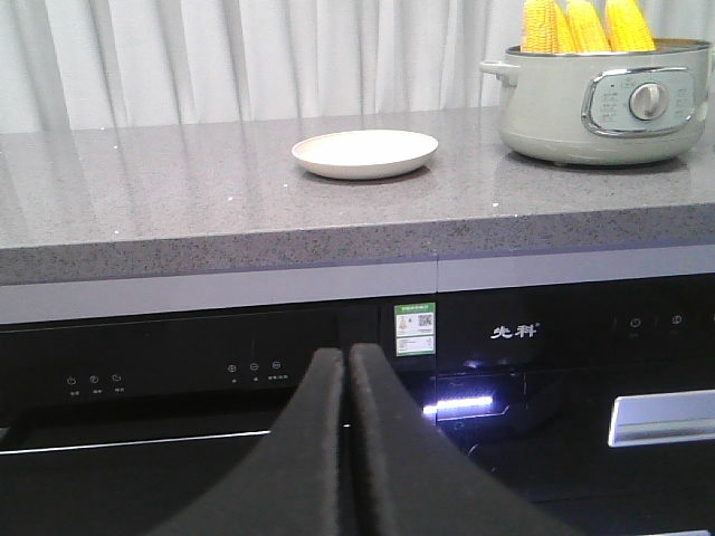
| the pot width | 12.6 cm |
